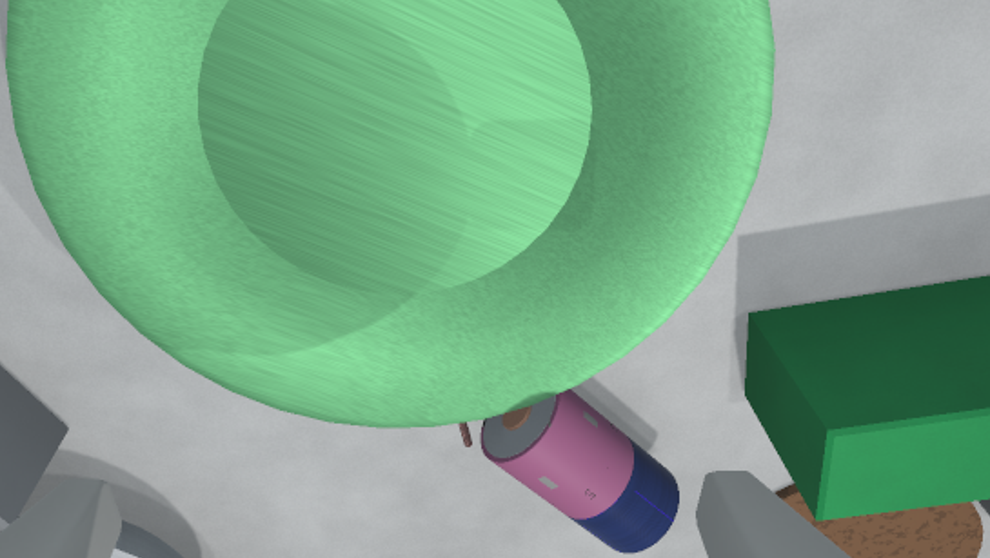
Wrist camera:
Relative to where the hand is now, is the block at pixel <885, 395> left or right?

Right

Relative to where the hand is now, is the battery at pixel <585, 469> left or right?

Right

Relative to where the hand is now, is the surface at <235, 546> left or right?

Left

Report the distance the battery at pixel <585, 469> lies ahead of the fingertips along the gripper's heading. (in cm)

8.8 centimeters

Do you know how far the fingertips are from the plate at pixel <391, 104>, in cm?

11.5 centimeters

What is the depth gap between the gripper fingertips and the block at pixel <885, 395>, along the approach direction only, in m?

0.076 meters

